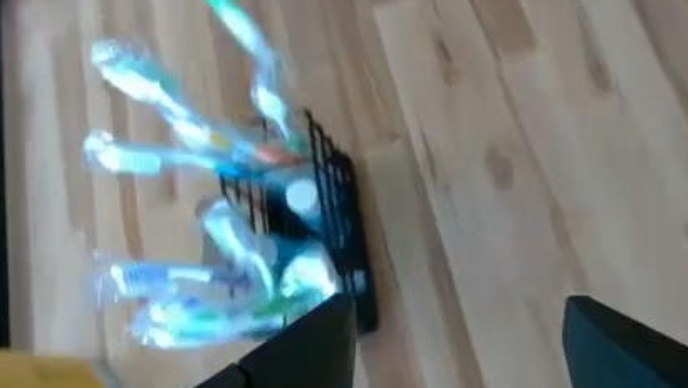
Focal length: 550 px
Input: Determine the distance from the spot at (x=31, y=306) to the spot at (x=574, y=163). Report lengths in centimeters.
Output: 50.8 centimeters
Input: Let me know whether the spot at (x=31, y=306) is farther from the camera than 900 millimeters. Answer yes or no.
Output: No
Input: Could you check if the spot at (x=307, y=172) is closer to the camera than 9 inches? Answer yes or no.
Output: No
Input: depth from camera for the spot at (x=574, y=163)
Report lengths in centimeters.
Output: 42.8 centimeters
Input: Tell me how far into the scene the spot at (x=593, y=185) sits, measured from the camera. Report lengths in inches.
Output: 16.4 inches
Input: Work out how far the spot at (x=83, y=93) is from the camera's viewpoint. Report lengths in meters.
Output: 0.612 meters
